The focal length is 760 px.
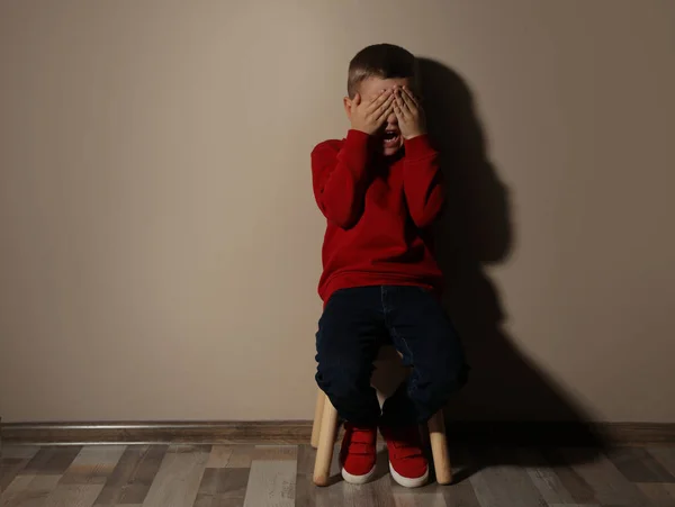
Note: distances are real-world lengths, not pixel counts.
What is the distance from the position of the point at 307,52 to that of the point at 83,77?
0.43m

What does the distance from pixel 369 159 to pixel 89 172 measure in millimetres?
560

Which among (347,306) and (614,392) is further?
(614,392)

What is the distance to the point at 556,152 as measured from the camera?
59.4 inches

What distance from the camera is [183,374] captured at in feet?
5.16

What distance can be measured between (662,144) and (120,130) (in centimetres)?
107

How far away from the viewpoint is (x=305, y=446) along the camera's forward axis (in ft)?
5.15

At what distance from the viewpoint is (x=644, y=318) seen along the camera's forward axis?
1.57 m

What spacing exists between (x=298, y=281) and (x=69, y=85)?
1.92 feet

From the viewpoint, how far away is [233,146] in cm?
149

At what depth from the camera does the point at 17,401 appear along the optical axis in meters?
1.57

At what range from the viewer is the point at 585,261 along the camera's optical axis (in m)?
1.55

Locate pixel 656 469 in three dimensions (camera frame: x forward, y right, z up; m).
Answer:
(1.48, 0.62, -0.42)

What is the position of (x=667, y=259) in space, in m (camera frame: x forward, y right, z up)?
(1.55, 0.67, -0.01)

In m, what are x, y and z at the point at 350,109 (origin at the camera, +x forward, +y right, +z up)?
(1.38, 0.02, 0.26)

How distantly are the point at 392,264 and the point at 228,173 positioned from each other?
38 centimetres

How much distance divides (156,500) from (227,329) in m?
0.37

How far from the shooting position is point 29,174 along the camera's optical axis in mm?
1496

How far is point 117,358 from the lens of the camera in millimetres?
1563

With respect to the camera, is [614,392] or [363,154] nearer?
[363,154]
